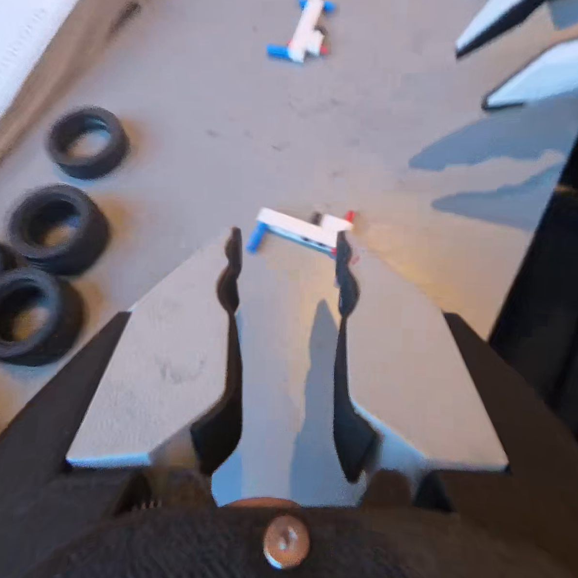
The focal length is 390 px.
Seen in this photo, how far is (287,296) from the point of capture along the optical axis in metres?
0.19

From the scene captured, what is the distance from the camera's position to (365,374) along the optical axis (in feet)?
0.26

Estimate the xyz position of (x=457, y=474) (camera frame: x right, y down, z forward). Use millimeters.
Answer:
(27, 29, 63)

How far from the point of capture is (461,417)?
0.231 ft

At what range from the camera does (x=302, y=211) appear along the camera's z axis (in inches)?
8.22

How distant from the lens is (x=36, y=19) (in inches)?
8.75

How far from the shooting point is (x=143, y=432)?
0.07 meters

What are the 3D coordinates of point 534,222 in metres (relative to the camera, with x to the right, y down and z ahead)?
(0.128, -0.035, 0.200)

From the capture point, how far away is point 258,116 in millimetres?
231

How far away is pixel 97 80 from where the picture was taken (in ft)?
0.81

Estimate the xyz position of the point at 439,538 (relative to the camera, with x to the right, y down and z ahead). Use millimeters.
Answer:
(19, 32, 52)

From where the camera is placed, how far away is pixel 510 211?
202 millimetres

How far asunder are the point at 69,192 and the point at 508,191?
228 millimetres

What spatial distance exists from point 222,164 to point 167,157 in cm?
3.3

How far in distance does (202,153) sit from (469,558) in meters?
0.22

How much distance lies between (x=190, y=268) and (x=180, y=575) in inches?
2.90

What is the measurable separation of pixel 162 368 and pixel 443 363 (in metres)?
0.06
